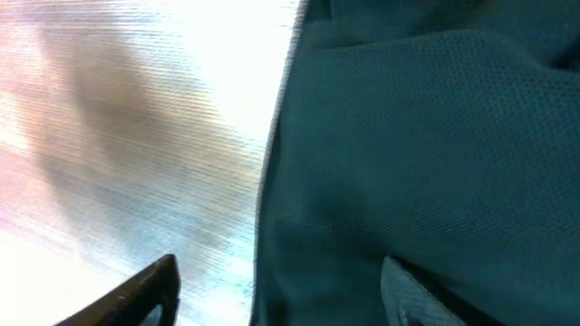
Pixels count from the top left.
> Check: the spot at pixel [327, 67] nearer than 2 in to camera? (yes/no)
No.
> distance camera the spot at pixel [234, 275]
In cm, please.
17.8 cm.
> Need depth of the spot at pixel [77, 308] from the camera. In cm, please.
25.3 cm.
